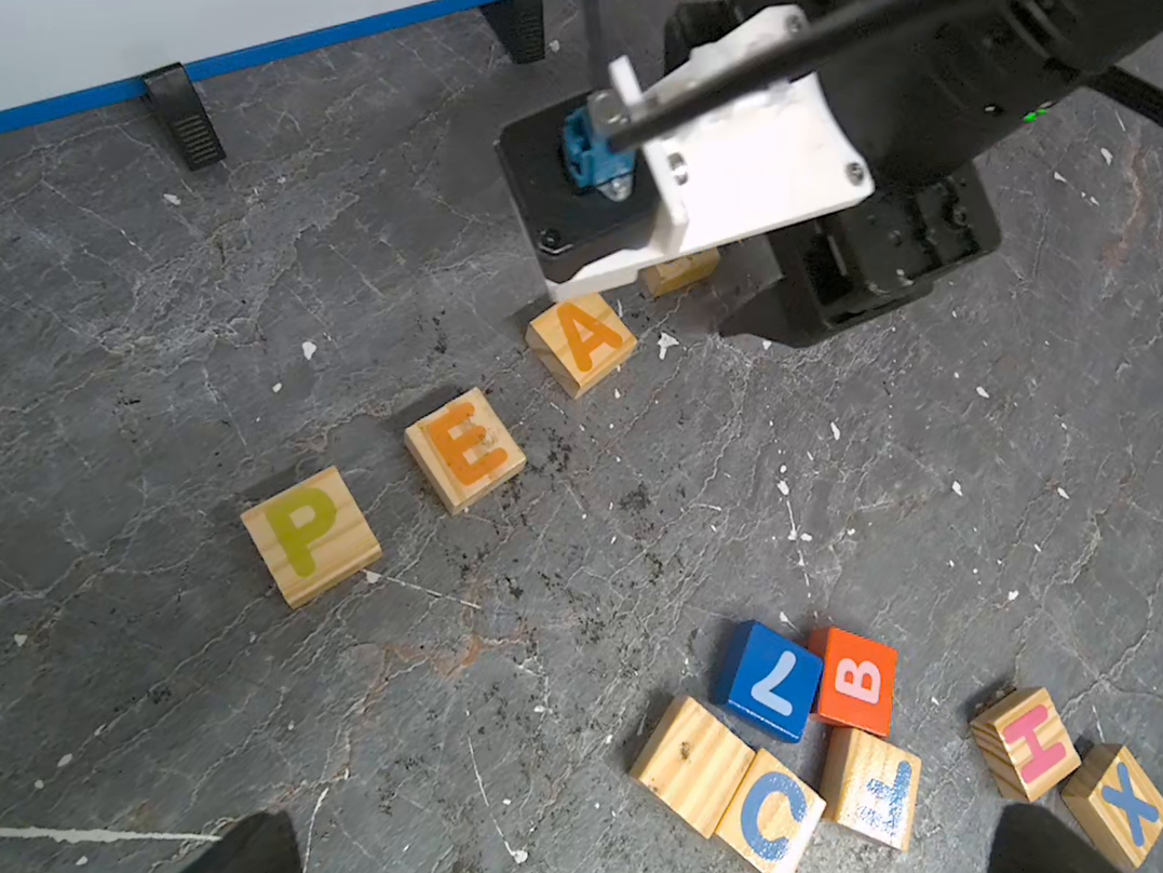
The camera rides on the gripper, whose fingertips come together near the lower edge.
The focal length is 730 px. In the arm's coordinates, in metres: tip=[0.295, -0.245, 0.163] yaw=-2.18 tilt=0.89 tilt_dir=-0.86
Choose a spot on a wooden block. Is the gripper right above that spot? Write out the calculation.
Wooden block: at (313, 536)
Spot straight below the gripper: (511, 806)
Error right in the picture ≈ -0.067 m
Error up in the picture ≈ 0.072 m
Picture right, in the arm's axes = (cos(yaw), sin(yaw)) = (cos(-2.18), sin(-2.18)) = (-0.572, -0.820)
Picture up, in the arm's axes = (-sin(yaw), cos(yaw)) = (0.820, -0.572)
Move = error right × picture right + error up × picture up = -0.067 × (-0.572, -0.820) + 0.072 × (0.820, -0.572) = (0.097, 0.014) m
Target = tip + move = (0.295, -0.245) + (0.097, 0.014) = (0.392, -0.231) m
Length of the move = √(0.097² + 0.014²) = 0.098 m
Lined up (within 0.02 m)? 0.098 ≥ 0.02, so no
